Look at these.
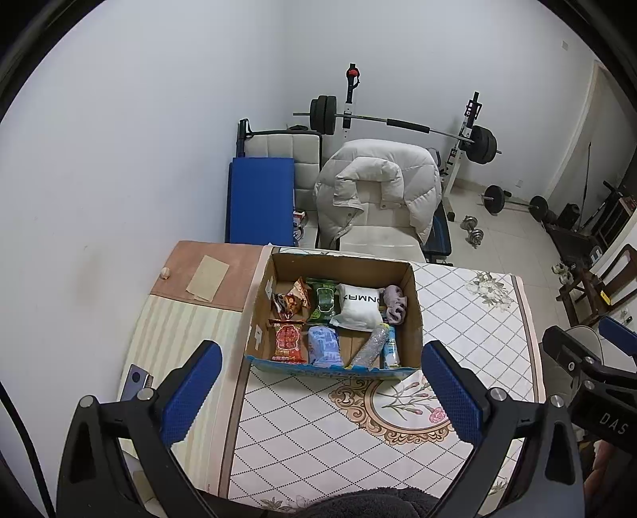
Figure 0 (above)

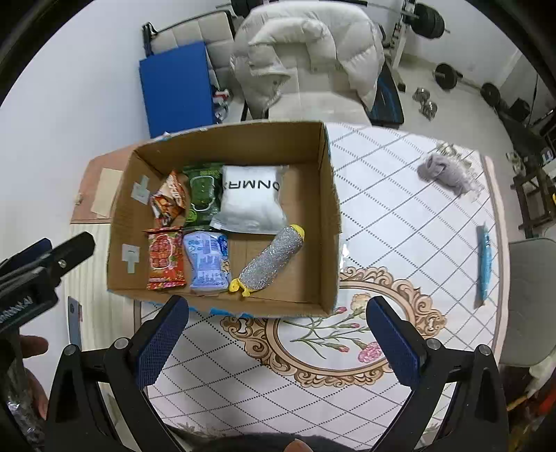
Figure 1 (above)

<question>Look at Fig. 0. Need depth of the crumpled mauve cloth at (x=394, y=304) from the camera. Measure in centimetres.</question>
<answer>Roughly 53.3 cm.</answer>
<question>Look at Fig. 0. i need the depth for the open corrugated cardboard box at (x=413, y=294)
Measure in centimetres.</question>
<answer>About 50.3 cm.</answer>
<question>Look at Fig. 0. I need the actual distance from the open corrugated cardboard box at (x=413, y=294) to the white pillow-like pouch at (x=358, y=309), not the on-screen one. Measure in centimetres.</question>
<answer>approx 12.6 cm</answer>
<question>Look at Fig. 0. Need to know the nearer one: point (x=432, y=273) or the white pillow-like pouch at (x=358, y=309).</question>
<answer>The white pillow-like pouch at (x=358, y=309) is closer.</answer>
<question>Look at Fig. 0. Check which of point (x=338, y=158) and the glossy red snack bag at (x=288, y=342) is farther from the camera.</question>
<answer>That's point (x=338, y=158).</answer>
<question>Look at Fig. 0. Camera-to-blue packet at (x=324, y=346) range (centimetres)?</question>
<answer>Its depth is about 48.8 cm.</answer>
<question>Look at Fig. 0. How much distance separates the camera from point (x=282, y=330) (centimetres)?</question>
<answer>About 51.3 cm.</answer>
